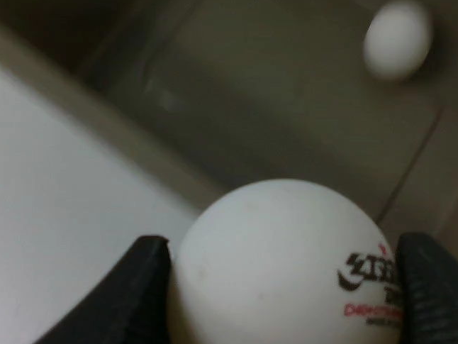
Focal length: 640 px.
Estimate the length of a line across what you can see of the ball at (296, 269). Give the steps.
Actual size ≈ 3.7 cm
Edges: (173, 269), (395, 269)
Size in the image = 395 − 173 = 222 px
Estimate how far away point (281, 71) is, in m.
0.41
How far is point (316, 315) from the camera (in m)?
0.09
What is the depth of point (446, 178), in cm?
39.5
